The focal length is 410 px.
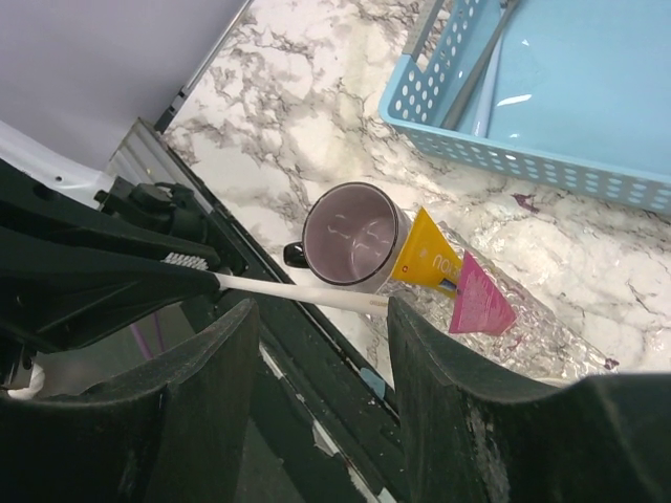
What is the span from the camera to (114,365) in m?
0.58

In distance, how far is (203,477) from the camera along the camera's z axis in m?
0.09

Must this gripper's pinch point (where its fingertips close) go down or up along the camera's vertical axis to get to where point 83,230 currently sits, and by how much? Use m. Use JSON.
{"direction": "up", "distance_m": 0.030}

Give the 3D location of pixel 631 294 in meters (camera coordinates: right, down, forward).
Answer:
(0.224, 0.031, 0.311)

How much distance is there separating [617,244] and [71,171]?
49.8 centimetres

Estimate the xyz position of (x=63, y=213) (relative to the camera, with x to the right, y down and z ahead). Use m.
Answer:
(-0.115, -0.017, 0.170)

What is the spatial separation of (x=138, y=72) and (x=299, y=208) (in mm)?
401

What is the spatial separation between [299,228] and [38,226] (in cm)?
32.5

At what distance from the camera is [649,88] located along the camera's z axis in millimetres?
335

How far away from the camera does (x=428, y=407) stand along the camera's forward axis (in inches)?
3.08

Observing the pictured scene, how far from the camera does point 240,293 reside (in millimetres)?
501

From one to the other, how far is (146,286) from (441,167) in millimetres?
311

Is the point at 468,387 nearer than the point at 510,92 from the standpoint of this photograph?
Yes

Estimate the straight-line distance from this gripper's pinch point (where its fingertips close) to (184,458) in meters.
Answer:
0.08

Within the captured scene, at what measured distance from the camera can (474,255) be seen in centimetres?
37.5

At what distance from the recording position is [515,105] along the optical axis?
38.6cm

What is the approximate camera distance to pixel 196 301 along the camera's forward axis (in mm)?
531

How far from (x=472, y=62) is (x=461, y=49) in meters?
0.02

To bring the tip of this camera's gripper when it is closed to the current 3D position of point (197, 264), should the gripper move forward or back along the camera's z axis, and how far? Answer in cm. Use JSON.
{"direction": "forward", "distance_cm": 5.6}

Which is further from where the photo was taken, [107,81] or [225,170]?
[107,81]

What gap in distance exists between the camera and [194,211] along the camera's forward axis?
1.854 ft

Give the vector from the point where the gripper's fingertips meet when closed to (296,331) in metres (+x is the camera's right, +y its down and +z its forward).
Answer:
(-0.041, 0.065, 0.303)

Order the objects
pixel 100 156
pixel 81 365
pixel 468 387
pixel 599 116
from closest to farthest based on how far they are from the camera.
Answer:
pixel 468 387 → pixel 599 116 → pixel 81 365 → pixel 100 156

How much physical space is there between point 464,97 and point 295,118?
0.22 m

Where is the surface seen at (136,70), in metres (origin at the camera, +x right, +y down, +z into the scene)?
(-0.324, -0.295, 0.652)

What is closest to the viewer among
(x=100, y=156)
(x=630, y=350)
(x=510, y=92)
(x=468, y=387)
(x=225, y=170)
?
(x=468, y=387)

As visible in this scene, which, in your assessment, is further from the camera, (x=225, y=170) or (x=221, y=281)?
(x=225, y=170)
